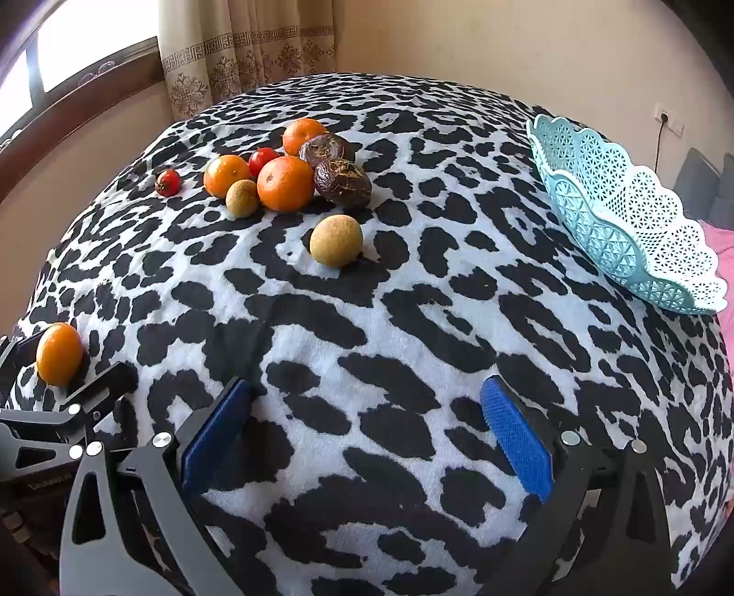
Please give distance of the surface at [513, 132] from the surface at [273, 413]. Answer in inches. ~14.5 in
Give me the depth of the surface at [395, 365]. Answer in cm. ~11.5 cm
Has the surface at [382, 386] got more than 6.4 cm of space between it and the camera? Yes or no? yes
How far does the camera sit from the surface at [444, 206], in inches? ~7.1 in
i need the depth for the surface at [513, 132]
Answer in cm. ~26.2 cm
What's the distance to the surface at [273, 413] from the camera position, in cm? ~10.2 cm
